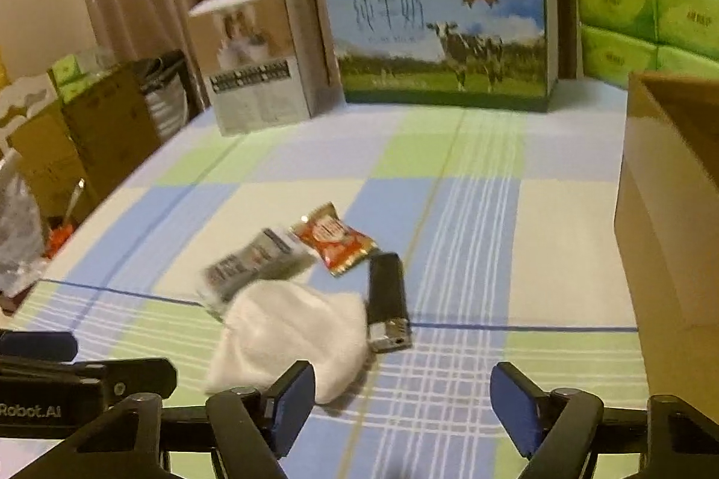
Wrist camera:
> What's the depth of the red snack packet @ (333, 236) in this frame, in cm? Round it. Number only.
35
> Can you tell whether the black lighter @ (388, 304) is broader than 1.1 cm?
Yep.
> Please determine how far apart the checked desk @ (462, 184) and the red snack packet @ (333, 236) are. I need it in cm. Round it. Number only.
14
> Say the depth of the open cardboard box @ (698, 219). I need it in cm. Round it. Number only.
15
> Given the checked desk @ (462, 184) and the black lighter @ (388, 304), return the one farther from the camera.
checked desk
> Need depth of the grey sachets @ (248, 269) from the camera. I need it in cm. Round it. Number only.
32
